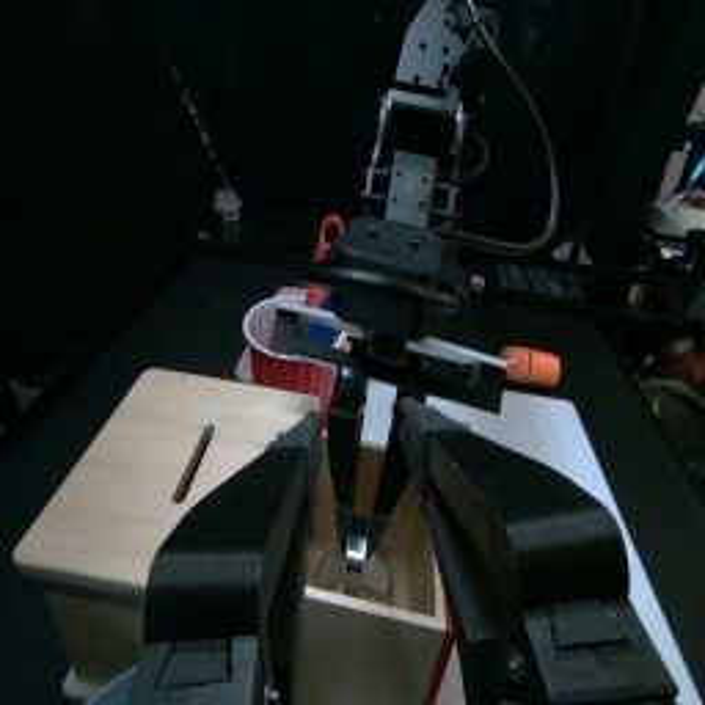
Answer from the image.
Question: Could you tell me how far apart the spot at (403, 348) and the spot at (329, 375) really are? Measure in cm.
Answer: about 17.4 cm

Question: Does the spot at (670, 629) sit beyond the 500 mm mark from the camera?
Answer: no

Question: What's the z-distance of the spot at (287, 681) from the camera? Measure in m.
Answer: about 0.097 m

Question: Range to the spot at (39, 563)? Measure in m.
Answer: about 0.218 m

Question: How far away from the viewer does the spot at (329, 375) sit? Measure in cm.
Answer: about 40.3 cm

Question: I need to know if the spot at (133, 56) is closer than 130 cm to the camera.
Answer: yes

